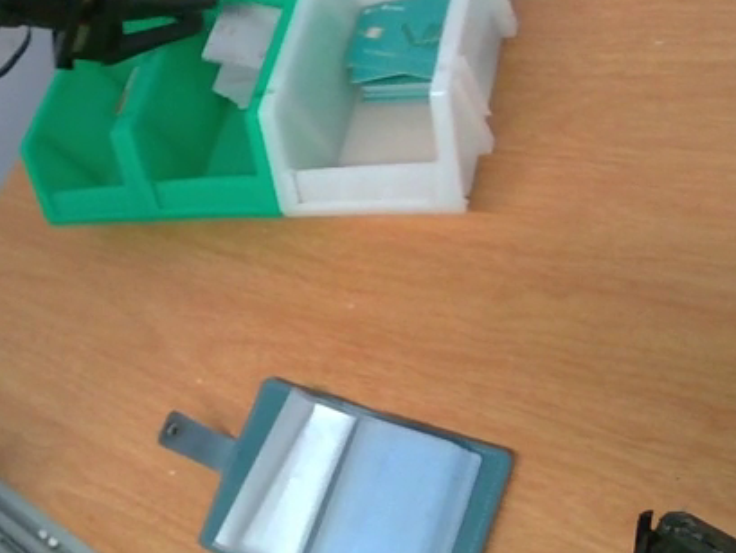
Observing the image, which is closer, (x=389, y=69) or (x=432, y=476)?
(x=432, y=476)

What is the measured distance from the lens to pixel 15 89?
2.461 feet

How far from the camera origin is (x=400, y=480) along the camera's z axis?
352 millimetres

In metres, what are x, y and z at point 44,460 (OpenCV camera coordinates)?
(-0.233, 0.132, 0.484)

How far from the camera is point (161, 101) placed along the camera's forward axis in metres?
0.498

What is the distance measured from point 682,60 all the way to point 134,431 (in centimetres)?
39.9

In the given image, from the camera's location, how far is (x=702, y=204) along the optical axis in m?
0.362

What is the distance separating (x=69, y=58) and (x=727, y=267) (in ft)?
1.342

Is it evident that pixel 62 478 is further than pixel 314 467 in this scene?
Yes

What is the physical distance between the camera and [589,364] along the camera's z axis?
0.350 m

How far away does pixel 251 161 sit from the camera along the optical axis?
1.712 ft

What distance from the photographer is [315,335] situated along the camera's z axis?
0.429 meters

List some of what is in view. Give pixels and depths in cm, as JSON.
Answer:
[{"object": "pale strip", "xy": [283, 489], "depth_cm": 37.8}, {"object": "card holder", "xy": [362, 514], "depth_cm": 35.3}, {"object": "teal card", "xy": [391, 40], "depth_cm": 46.9}]

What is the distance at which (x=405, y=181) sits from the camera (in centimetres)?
39.7

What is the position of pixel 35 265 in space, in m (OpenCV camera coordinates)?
(-0.291, -0.010, 0.594)

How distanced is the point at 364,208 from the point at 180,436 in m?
0.170

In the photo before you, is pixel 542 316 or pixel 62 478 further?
pixel 62 478

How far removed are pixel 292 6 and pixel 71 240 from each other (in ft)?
0.925
